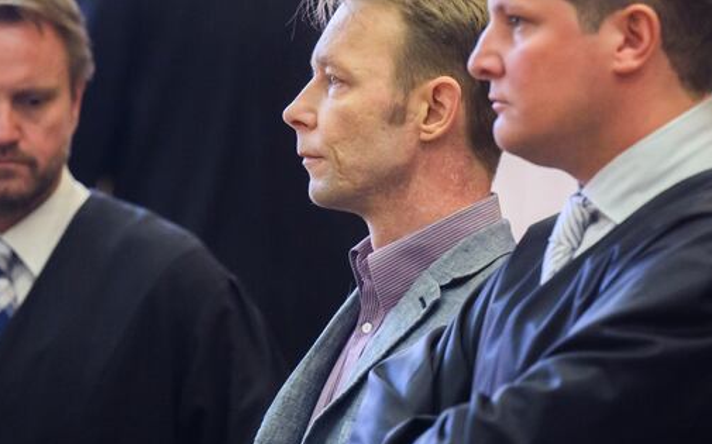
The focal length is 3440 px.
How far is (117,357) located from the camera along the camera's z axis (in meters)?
4.60

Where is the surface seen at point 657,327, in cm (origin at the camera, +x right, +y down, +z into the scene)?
(23, 8, 262)

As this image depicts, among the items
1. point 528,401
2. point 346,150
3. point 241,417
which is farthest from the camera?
point 241,417

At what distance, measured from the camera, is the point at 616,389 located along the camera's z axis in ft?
8.57

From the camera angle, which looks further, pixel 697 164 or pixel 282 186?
pixel 282 186

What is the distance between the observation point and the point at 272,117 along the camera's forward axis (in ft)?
19.3

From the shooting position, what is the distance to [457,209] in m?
3.79

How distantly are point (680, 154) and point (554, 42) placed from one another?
0.14 meters

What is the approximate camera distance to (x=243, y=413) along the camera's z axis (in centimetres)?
449

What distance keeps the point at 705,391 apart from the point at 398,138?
118cm

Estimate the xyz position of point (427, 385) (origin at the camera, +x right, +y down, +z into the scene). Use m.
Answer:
(0.06, 0.15, 3.11)

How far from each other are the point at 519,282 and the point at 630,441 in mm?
452

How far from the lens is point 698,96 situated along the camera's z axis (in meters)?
2.92

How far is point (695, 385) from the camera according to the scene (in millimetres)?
2612

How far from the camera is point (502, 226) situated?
3.81 m

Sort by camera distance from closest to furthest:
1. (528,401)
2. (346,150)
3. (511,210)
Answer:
(528,401)
(346,150)
(511,210)

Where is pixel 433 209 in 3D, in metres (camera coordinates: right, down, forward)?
(0.09, -0.01, 3.77)

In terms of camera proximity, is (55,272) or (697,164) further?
(55,272)

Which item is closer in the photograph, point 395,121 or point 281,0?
point 395,121

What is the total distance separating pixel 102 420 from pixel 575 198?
5.50 ft

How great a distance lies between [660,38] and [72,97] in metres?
2.28

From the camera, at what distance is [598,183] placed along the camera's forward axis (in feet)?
9.55

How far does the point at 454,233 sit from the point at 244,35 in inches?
85.7
